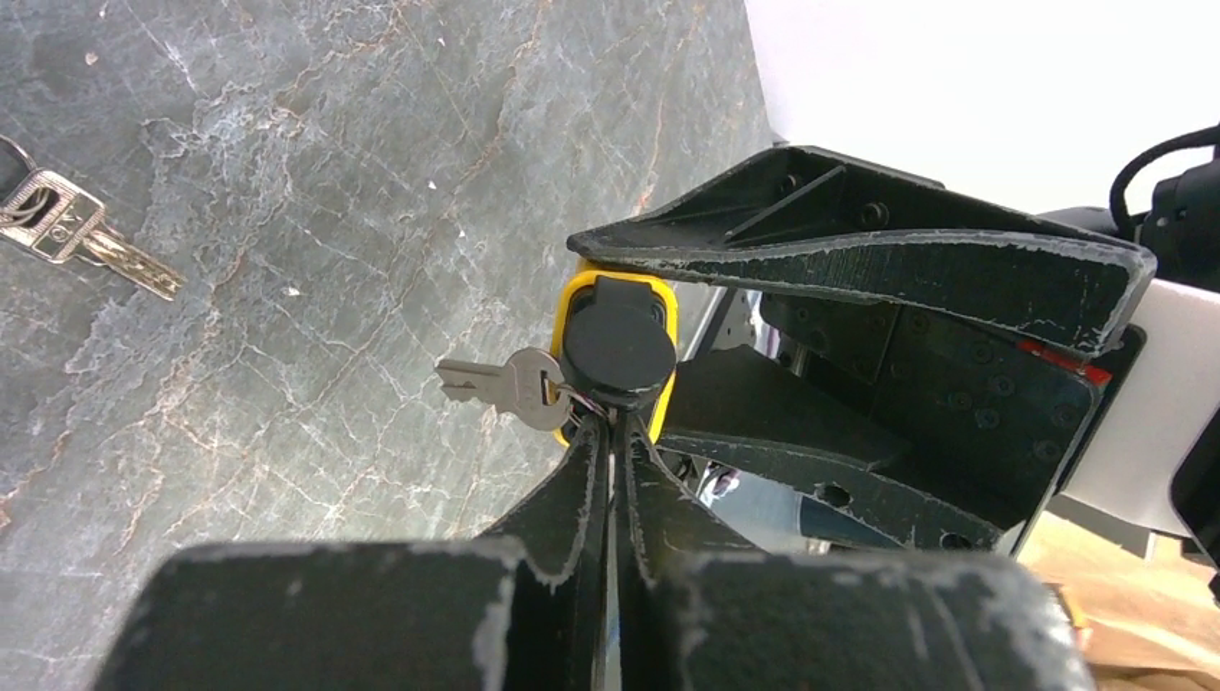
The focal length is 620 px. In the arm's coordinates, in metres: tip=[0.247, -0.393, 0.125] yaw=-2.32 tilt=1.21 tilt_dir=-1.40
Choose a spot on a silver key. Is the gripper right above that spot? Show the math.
Silver key: pixel (518, 387)
Where the gripper would land: (325, 396)
Offset right in the image ≈ -0.008 m, ignoring height (the point only appears right of the landing spot because of the viewpoint)
Offset up in the image ≈ 0.009 m
Image right, in the arm's axes = (cos(yaw), sin(yaw)) = (cos(-2.32), sin(-2.32)) = (-0.681, -0.732)
Image up, in the arm's axes = (-sin(yaw), cos(yaw)) = (0.732, -0.681)
Move = offset right × image right + offset up × image up = -0.008 × (-0.681, -0.732) + 0.009 × (0.732, -0.681) = (0.012, 0.000) m
Target = tip + move = (0.247, -0.393) + (0.012, 0.000) = (0.259, -0.393) m
Length of the move = √(0.012² + 0.000²) = 0.012 m
Lined up (within 0.02 m)? 0.012 < 0.02, so yes
